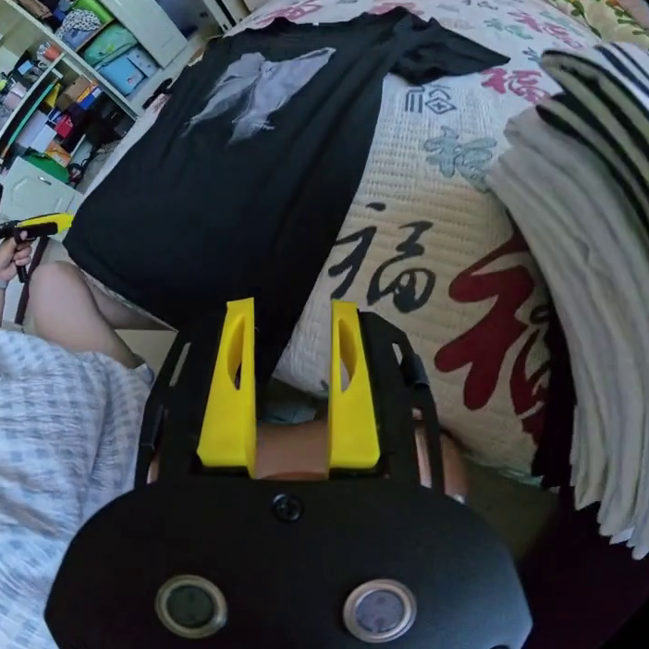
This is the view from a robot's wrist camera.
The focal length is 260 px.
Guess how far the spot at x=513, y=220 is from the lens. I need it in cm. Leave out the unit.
18.5
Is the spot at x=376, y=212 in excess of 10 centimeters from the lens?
yes
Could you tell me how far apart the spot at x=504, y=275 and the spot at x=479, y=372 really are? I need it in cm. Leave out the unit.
7.9
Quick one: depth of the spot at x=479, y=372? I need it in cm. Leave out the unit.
17.6
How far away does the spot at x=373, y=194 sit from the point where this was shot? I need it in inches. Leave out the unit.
8.6
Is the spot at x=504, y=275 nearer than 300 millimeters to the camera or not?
yes
